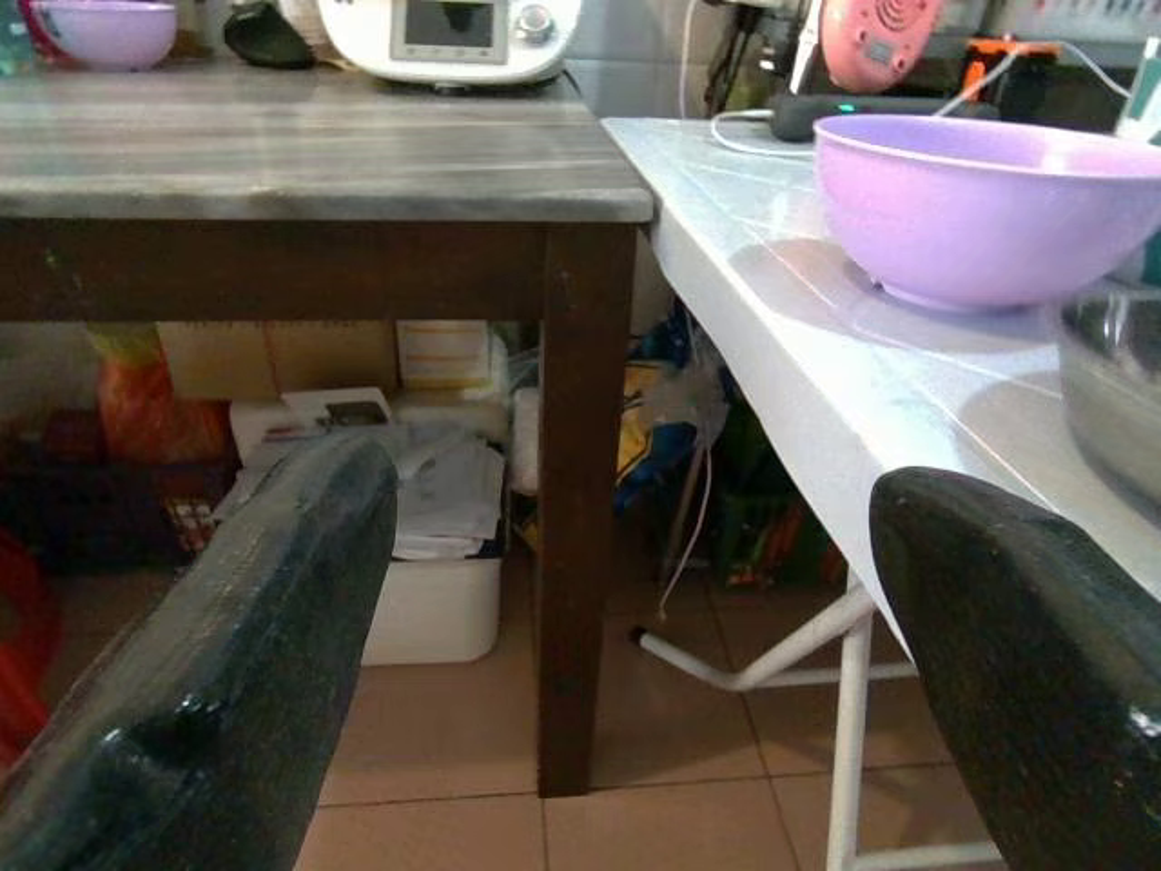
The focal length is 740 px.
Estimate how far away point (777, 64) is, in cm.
77.1
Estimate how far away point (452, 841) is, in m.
0.813
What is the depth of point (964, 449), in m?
0.221
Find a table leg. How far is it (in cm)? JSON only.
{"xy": [586, 258], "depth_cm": 49.4}
